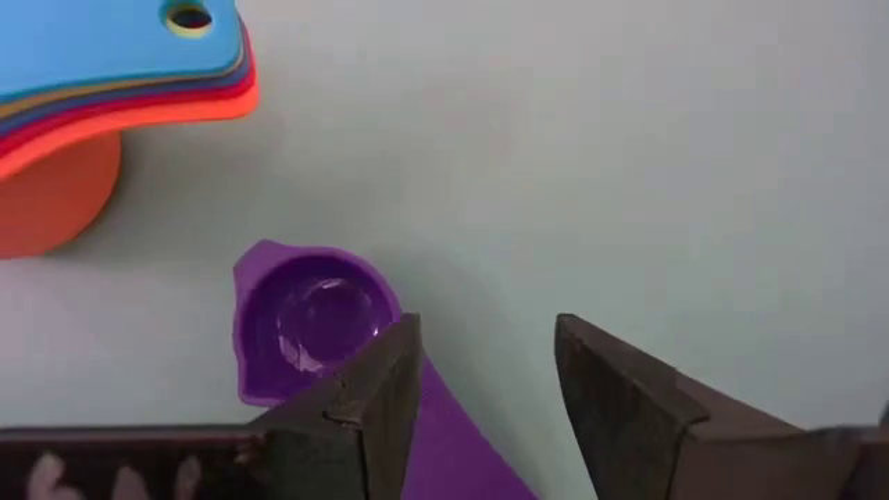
Estimate how much forward motion is left before the fingertips draw even with the purple measuring cup seen at (316, 299).
A) 13 millimetres
B) 48 millimetres
C) 24 millimetres
B)
Exercise: find the lateral displacement from the fingertips to the purple measuring cup seen at (316, 299).
A) 57 millimetres to the left
B) 57 millimetres to the right
A)
